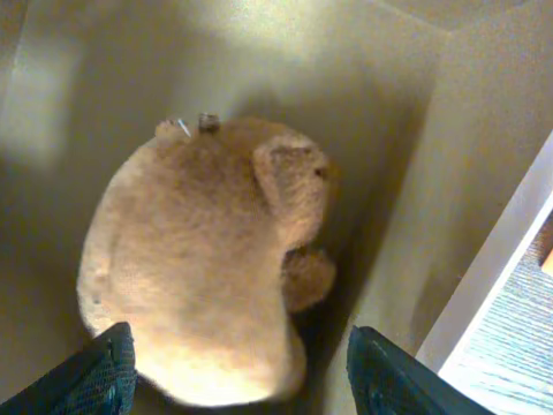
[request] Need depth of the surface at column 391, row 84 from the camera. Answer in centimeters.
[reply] 18.1 centimeters.
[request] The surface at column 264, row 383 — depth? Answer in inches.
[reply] 5.5 inches.
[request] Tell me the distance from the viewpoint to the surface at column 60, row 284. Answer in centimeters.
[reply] 18.3 centimeters.
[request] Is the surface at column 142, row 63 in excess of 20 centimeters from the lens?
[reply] No.
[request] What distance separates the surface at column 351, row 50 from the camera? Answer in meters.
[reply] 0.176 meters.
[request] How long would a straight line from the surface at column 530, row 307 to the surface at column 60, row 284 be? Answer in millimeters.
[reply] 251 millimeters.
